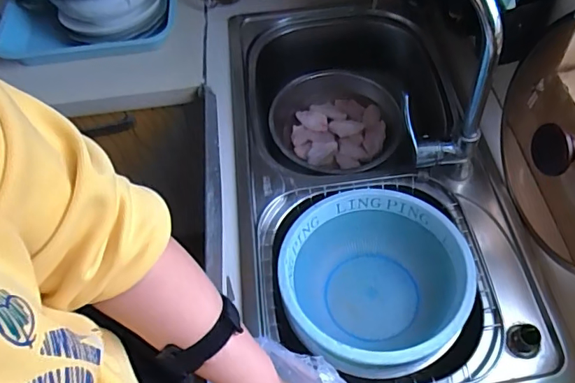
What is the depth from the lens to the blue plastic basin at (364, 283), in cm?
62.8
